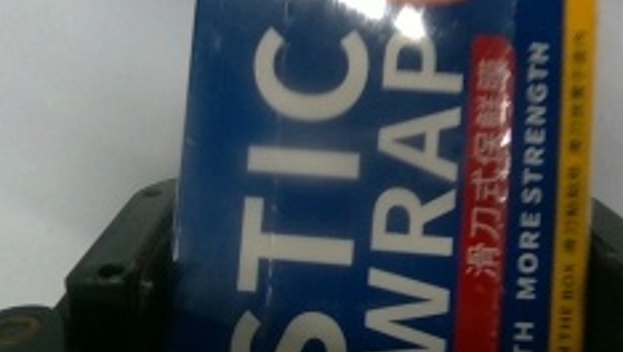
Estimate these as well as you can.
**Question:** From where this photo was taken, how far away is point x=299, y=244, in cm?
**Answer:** 6.4 cm.

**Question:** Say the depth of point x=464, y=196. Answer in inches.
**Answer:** 2.5 in, roughly.

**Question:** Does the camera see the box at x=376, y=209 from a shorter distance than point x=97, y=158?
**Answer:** yes

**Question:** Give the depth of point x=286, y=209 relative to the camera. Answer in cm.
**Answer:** I'd estimate 6.4 cm.

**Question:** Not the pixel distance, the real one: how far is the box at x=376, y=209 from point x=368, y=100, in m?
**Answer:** I get 0.012 m.

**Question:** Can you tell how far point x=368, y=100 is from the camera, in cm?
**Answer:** Maybe 6.4 cm.

